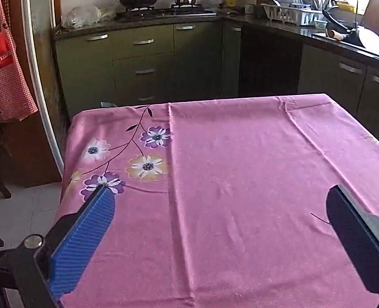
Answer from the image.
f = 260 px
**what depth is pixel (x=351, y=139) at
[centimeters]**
46.5 centimeters

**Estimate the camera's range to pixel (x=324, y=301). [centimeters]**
22.0 centimeters

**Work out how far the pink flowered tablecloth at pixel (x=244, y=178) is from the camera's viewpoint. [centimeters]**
40.1 centimeters

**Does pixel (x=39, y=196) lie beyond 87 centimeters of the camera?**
Yes

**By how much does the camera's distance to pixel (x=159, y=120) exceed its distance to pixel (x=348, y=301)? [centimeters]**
32.7 centimeters

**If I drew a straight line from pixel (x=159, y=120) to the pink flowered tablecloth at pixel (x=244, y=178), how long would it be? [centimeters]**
23.0 centimeters

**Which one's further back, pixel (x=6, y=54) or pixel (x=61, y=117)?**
Pixel (x=61, y=117)

